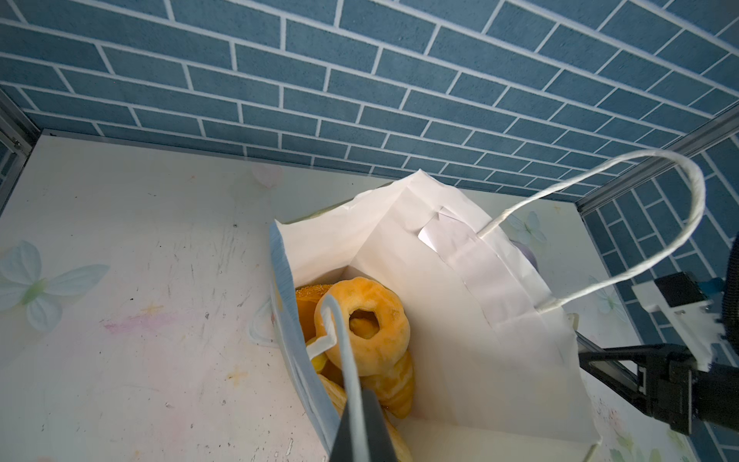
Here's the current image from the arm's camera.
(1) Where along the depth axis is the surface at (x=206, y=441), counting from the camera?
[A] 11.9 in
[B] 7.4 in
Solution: A
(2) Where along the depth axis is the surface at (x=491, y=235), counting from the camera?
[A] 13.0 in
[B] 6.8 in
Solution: B
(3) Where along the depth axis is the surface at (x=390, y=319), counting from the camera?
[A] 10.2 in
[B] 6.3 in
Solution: A
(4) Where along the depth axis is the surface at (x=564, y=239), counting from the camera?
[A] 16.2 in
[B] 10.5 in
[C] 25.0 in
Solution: C
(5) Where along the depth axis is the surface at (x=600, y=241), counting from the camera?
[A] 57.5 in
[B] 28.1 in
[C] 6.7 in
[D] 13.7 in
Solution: B
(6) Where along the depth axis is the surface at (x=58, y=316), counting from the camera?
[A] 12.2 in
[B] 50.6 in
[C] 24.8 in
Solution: A
